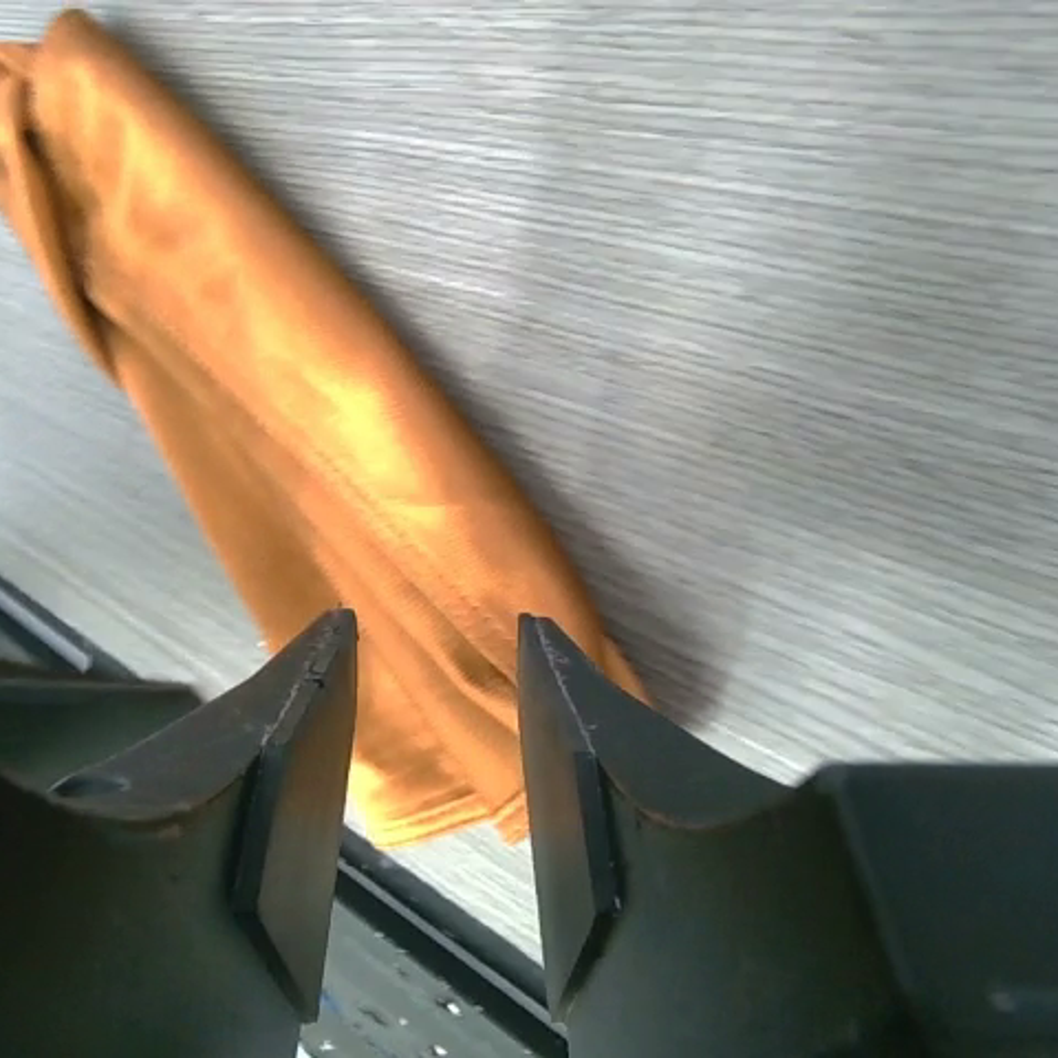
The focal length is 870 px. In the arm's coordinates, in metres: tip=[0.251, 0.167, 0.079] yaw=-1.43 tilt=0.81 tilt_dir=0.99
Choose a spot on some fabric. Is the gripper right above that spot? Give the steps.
Fabric: at (336, 479)
Going straight down, the gripper lands at: (619, 521)
Offset right in the image ≈ -0.065 m
Offset up in the image ≈ 0.002 m
Image right, in the arm's axes = (cos(yaw), sin(yaw)) = (cos(-1.43), sin(-1.43)) = (0.140, -0.990)
Image up, in the arm's axes = (-sin(yaw), cos(yaw)) = (0.990, 0.140)
Move = offset right · image right + offset up · image up = -0.065 · (0.140, -0.990) + 0.002 · (0.990, 0.140) = (-0.007, 0.065) m
New position = tip + move = (0.251, 0.167) + (-0.007, 0.065) = (0.244, 0.232) m
Distance to move = √((-0.007)² + 0.065²) = 0.065 m
Lined up (within 0.02 m)? 0.065 ≥ 0.02, so no
